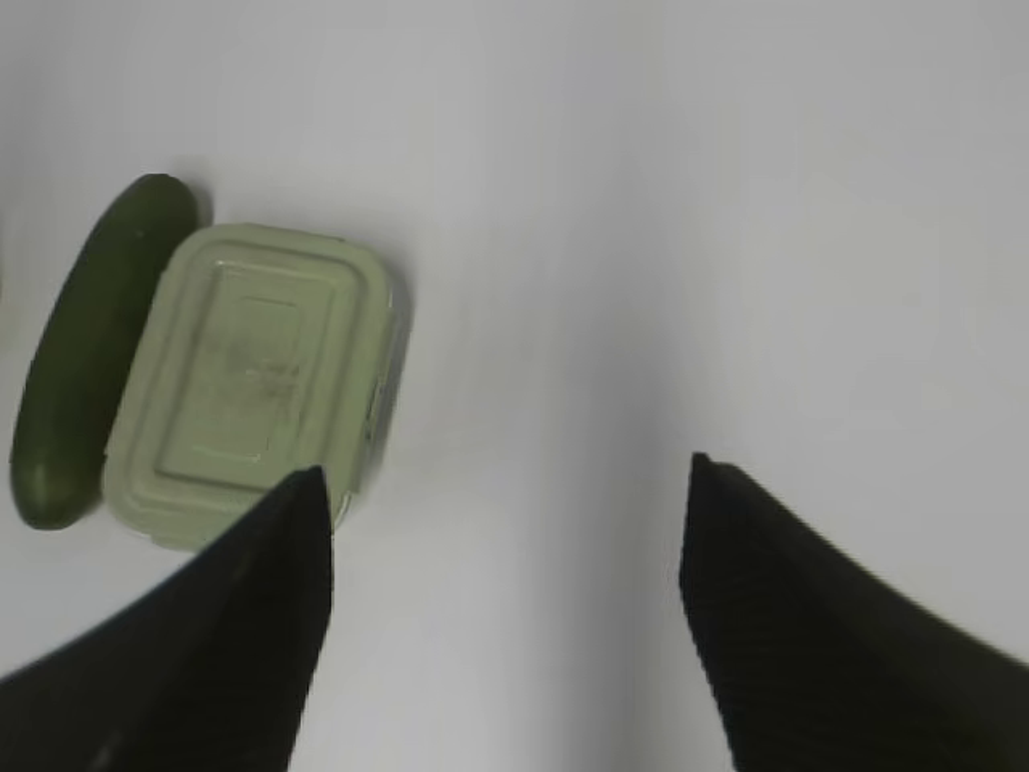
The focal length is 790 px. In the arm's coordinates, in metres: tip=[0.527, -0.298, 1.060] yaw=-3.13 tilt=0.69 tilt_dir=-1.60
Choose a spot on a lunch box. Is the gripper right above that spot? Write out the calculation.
Lunch box: pixel (250, 388)
Going straight down, the gripper lands at: (479, 556)
Offset right in the image ≈ -0.099 m
Offset up in the image ≈ 0.070 m
Image right, in the arm's axes = (cos(yaw), sin(yaw)) = (cos(-3.13), sin(-3.13)) = (-1.000, -0.012)
Image up, in the arm's axes = (-sin(yaw), cos(yaw)) = (0.012, -1.000)
Move = offset right × image right + offset up × image up = -0.099 × (-1.000, -0.012) + 0.070 × (0.012, -1.000) = (0.100, -0.069) m
New position = tip + move = (0.527, -0.298) + (0.100, -0.069) = (0.627, -0.367) m
Distance to move = √(0.100² + (-0.069)²) = 0.121 m
Lined up (within 0.02 m)? 0.121 ≥ 0.02, so no
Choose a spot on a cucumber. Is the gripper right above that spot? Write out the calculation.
Cucumber: pixel (89, 344)
Going straight down, the gripper lands at: (479, 556)
Offset right in the image ≈ -0.176 m
Offset up in the image ≈ 0.094 m
Image right, in the arm's axes = (cos(yaw), sin(yaw)) = (cos(-3.13), sin(-3.13)) = (-1.000, -0.012)
Image up, in the arm's axes = (-sin(yaw), cos(yaw)) = (0.012, -1.000)
Move = offset right × image right + offset up × image up = -0.176 × (-1.000, -0.012) + 0.094 × (0.012, -1.000) = (0.177, -0.092) m
New position = tip + move = (0.527, -0.298) + (0.177, -0.092) = (0.704, -0.390) m
Distance to move = √(0.177² + (-0.092)²) = 0.199 m
Lined up (within 0.02 m)? 0.199 ≥ 0.02, so no
